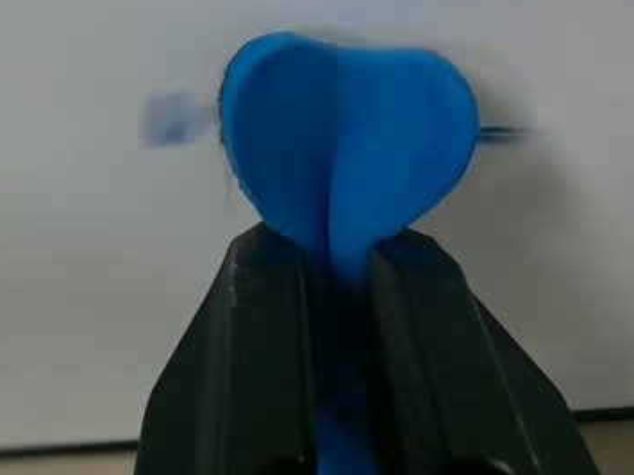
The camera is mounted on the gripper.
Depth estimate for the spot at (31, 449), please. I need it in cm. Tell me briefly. Approximately 15.6 cm.
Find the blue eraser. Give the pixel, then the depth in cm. (347, 134), 8.8 cm
